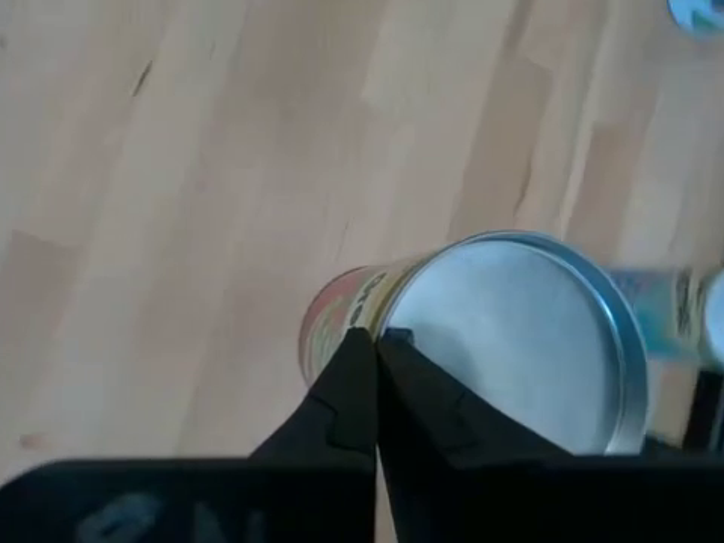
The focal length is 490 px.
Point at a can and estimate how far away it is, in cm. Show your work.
Pixel: (717, 315)
Opposite edges: (702, 271), (710, 368)
Apparent span = sqrt((710 - 702)^2 + (368 - 271)^2) = 97 px
Real span: about 6.0 cm
Distance from the camera = focal length * real span / apparent span = 490 * 6.0 / 97 = 30.3 cm
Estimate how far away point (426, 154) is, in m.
0.363
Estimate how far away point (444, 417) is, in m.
0.065
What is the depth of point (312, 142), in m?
0.348
